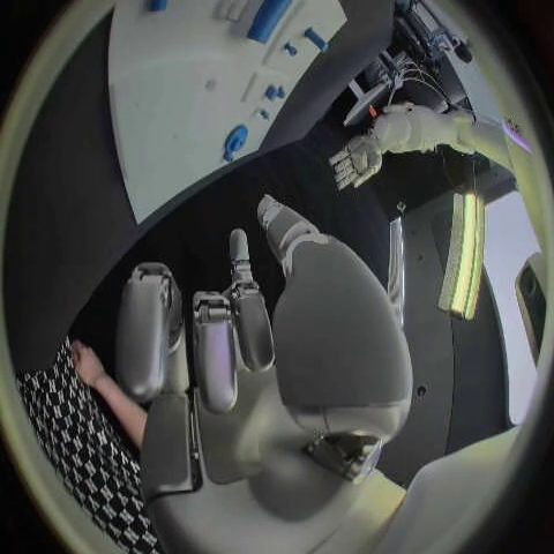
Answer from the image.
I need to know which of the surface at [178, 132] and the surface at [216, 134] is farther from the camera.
the surface at [216, 134]
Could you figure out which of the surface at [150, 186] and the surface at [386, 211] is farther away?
the surface at [386, 211]
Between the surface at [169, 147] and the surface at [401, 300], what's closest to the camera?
the surface at [169, 147]
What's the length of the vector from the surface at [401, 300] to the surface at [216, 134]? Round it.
216 centimetres
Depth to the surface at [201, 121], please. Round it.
19 centimetres
